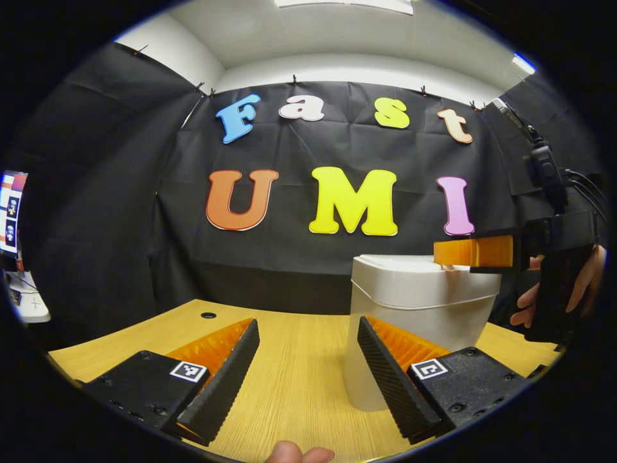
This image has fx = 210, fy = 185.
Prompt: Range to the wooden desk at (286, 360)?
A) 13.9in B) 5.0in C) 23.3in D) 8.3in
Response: A) 13.9in

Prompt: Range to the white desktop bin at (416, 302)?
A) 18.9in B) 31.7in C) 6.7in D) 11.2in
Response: C) 6.7in

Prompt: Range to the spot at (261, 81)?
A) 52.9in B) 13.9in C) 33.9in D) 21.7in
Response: C) 33.9in

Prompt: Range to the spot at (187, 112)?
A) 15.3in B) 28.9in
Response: B) 28.9in

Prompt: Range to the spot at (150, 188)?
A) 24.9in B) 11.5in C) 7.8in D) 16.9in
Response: A) 24.9in

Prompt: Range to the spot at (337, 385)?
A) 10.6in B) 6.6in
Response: A) 10.6in

